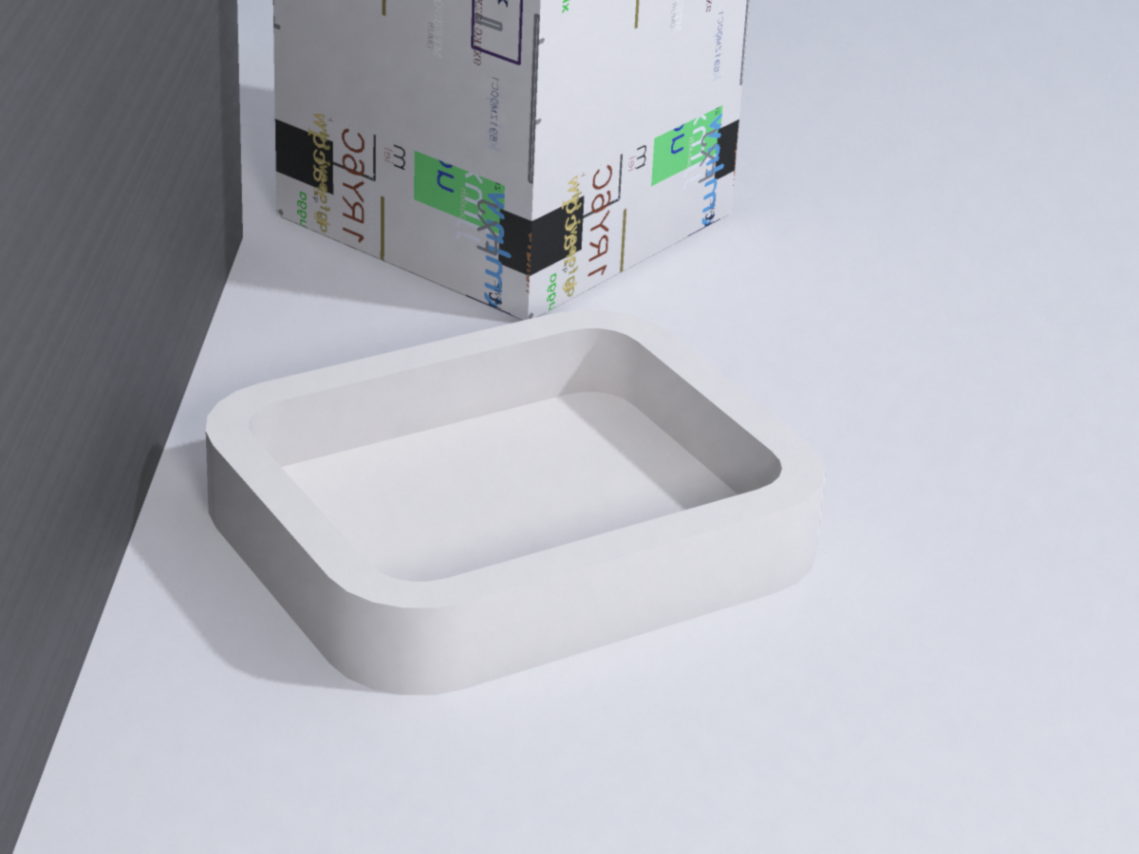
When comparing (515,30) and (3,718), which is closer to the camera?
(3,718)

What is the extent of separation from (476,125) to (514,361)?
5.5cm

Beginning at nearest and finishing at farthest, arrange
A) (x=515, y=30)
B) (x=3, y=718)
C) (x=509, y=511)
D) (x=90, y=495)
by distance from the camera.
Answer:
1. (x=3, y=718)
2. (x=90, y=495)
3. (x=509, y=511)
4. (x=515, y=30)

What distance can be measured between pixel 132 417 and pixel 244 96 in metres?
0.186

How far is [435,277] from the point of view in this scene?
520 mm

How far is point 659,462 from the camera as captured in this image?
0.459m

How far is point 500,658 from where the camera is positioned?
1.324 ft

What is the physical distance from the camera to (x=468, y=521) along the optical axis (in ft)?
1.441

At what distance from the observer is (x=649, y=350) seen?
0.467 meters

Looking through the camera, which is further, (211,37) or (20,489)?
(211,37)

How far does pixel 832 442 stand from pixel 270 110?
18.5 cm

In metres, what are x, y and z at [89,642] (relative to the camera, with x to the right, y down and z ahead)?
(-0.077, 0.034, 0.408)

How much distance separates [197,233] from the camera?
48.2 centimetres

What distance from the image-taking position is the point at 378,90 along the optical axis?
51.0 cm

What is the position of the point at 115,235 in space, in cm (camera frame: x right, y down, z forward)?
(-7.2, -3.0, 40.7)

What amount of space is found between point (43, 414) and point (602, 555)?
0.093m

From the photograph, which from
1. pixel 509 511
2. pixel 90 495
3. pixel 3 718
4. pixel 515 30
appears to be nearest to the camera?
pixel 3 718

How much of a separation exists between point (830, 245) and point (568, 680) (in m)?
0.170

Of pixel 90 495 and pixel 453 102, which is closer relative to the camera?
pixel 90 495

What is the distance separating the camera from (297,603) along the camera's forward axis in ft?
1.356

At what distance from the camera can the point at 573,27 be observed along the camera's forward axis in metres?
0.485

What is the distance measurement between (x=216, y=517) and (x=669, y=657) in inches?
3.29

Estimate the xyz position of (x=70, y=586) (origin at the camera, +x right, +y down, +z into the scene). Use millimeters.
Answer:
(-76, 24, 391)
